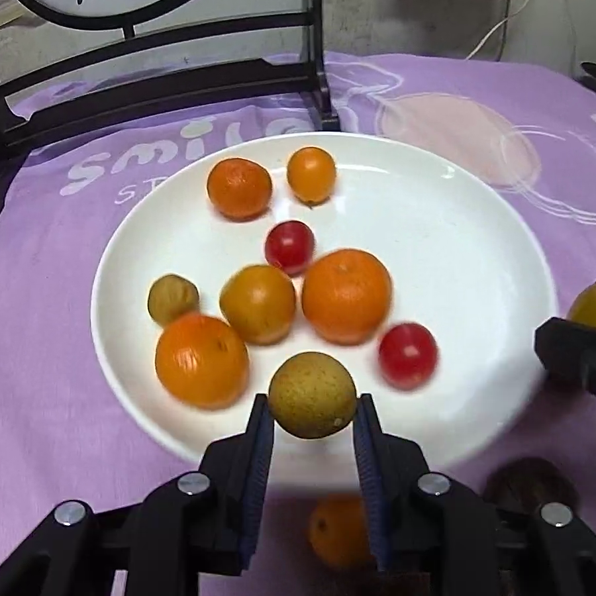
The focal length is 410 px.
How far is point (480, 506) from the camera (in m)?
0.07
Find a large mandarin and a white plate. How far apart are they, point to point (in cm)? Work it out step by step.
Large mandarin: at (347, 295), depth ≈ 18.6 cm
White plate: at (483, 243), depth ≈ 24.6 cm
Offset across the image ≈ 10.2 cm
Depth offset = 24.6 − 18.6 = 6.0 cm
Total distance = √(offset across the image² + depth offset²) = √(10.2² + 6.0²) = 11.8 cm
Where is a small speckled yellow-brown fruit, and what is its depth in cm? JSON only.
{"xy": [313, 395], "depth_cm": 10.5}
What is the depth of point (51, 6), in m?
0.25
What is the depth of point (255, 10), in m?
0.77
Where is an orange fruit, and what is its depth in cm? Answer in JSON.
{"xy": [336, 532], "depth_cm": 13.0}
